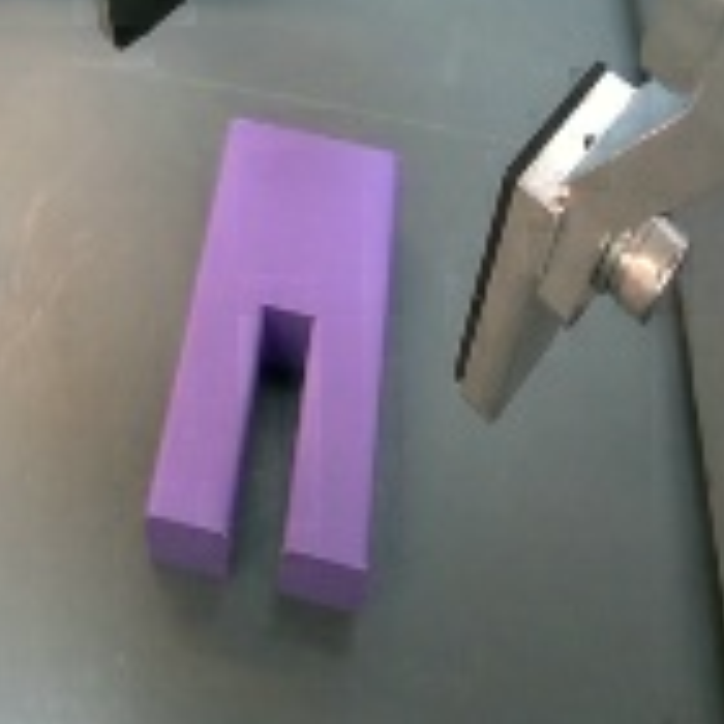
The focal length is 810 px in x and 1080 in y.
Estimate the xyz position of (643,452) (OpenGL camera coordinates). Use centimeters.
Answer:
(7.8, -1.9, -23.6)

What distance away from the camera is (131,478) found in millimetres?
207

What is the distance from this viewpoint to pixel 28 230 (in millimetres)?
235

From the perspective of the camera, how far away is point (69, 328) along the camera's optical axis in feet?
0.732

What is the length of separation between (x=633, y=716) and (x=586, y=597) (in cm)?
2.3

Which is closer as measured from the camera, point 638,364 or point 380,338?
point 380,338

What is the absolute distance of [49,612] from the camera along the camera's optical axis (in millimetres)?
189

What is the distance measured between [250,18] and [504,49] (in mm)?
94

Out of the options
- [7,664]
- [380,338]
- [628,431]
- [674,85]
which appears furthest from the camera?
[628,431]

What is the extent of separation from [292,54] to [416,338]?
9.7 centimetres

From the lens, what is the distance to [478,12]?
1.010 ft

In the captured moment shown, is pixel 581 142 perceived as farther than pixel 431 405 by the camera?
No

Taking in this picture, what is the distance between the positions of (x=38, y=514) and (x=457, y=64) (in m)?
0.186

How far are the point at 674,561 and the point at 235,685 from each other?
0.117 metres

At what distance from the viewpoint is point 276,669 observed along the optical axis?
0.194 metres

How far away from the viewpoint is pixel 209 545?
0.188 meters

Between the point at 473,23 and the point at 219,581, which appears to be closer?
the point at 219,581

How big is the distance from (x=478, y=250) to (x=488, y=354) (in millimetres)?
131

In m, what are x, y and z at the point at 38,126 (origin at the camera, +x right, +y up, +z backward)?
(-0.106, 0.058, -0.252)

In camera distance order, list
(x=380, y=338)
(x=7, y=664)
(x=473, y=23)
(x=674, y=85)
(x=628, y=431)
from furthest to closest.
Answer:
1. (x=473, y=23)
2. (x=628, y=431)
3. (x=380, y=338)
4. (x=7, y=664)
5. (x=674, y=85)

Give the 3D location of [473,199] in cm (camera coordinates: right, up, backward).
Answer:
(3.5, 4.0, -26.7)

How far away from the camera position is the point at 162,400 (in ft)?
0.715

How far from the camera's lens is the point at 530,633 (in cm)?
20.8
